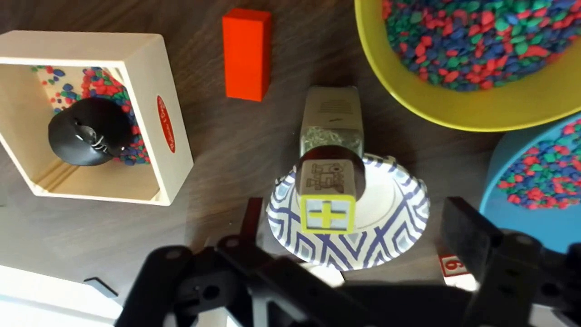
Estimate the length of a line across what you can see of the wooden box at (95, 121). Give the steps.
Actual size ≈ 14.2 cm
Endpoints: (93, 199), (98, 33)
Apparent size = √((98 − 93)² + (199 − 33)²) = 166 px
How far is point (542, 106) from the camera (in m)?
0.207
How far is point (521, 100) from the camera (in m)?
0.215
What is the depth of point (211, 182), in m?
0.357
